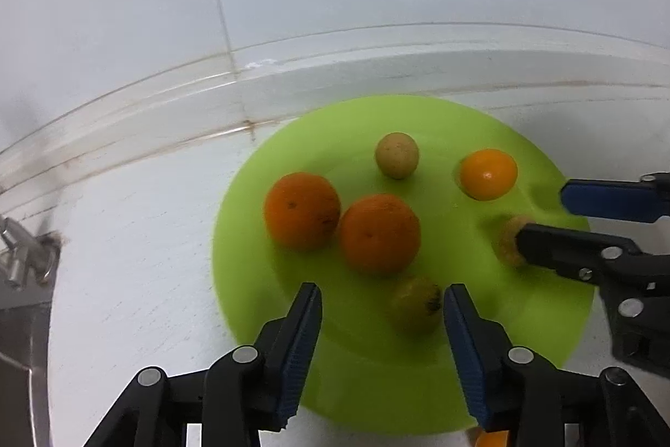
(1) Down or up in the picture: which way must the yellow-green fruit at x=397, y=155 go to end up at the green plate at x=378, y=379?
Solution: down
(2) Going by the photo, to move the pale round fruit at x=506, y=244 to where the green plate at x=378, y=379 is, would you go right or left?
Solution: left
(3) In terms of the image's left and right, which way does the pale round fruit at x=506, y=244 go to reach the yellow-green fruit at x=397, y=155?
Solution: left
(4) Destination is the green plate at x=378, y=379. Moving the yellow-green fruit at x=397, y=155 there: closer to the camera or farther from the camera?
Solution: closer
(5) Is the pale round fruit at x=506, y=244 down or up from the green plate at x=378, y=379 as it appears in the image?
Solution: up
(6) With the gripper fingers opening to 10 mm, is the yellow-green fruit at x=397, y=155 too wide to fit between them? True or false?
Solution: true
